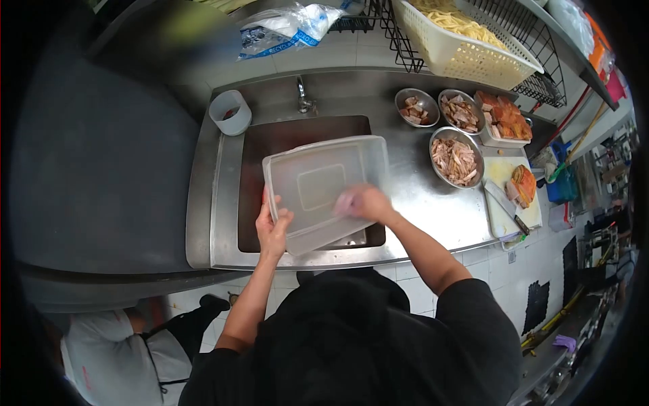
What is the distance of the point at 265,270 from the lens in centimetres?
41.9

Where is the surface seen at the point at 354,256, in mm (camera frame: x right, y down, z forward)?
(84, 193, 646)

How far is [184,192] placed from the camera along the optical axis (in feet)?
1.798

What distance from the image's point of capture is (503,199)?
639 millimetres

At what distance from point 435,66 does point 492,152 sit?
0.742 metres

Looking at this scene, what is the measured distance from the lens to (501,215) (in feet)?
2.038

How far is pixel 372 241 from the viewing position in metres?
0.951

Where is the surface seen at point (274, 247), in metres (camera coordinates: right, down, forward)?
(-0.110, 0.107, 0.415)

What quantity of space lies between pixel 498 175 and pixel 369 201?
0.660 m

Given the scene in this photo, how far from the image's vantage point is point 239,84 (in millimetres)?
685

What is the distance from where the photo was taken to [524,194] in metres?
0.591

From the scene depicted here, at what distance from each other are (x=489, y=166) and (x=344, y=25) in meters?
0.805

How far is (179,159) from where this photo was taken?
0.543 metres

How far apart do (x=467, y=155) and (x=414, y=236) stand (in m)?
0.421

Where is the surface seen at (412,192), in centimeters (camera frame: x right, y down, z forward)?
(30.5, -1.4, 70.2)

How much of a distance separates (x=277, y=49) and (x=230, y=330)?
0.547 metres

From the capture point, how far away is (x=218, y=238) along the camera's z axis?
669mm

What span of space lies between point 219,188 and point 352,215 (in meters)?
0.526
